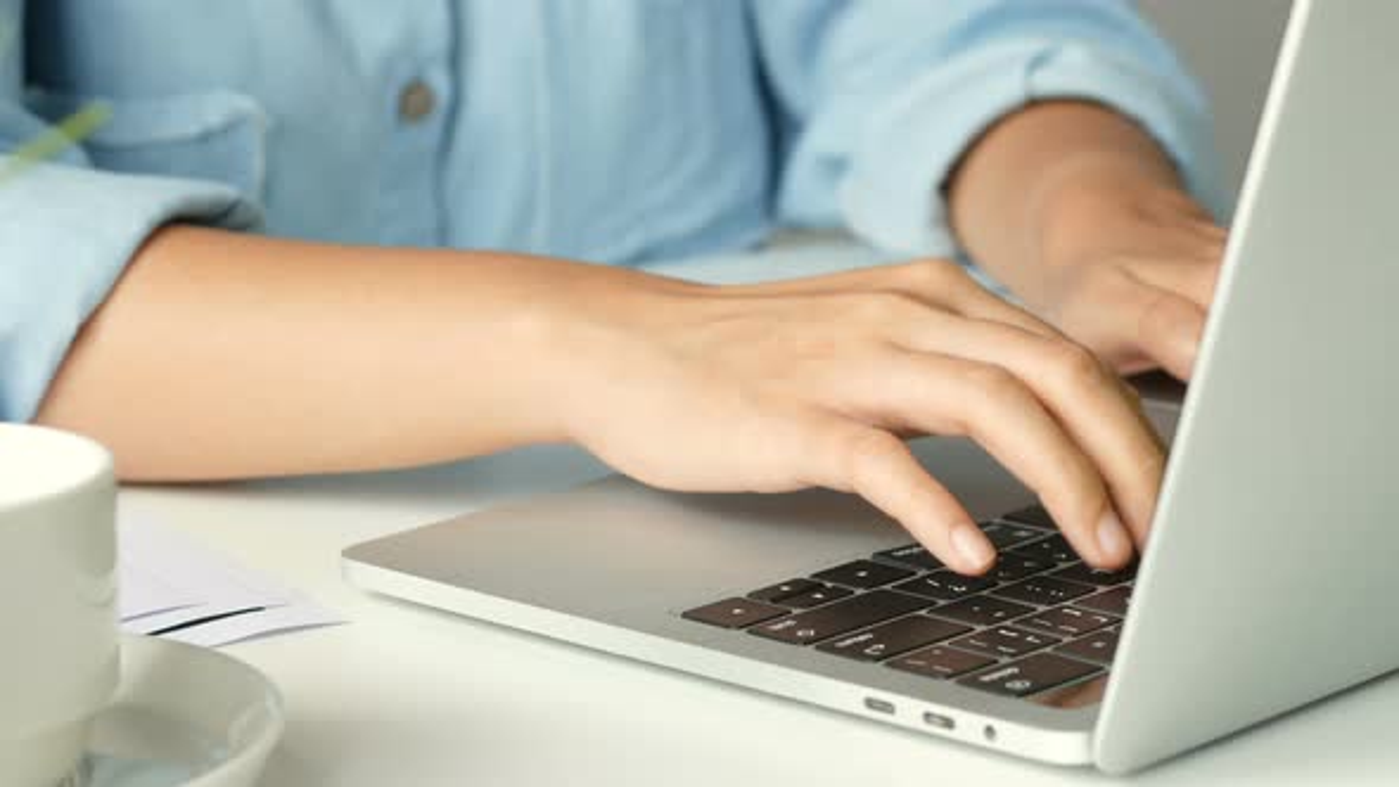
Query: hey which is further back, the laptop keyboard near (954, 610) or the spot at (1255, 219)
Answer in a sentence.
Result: As for the laptop keyboard near (954, 610) and the spot at (1255, 219), the farther away is the laptop keyboard near (954, 610).
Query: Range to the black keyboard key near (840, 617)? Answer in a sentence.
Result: Relative to the camera, the black keyboard key near (840, 617) sits at a depth of 76.5 cm.
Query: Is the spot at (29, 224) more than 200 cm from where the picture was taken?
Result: no
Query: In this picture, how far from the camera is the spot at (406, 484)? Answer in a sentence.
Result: Along the camera's viewing axis, the spot at (406, 484) is 94.4 cm out.
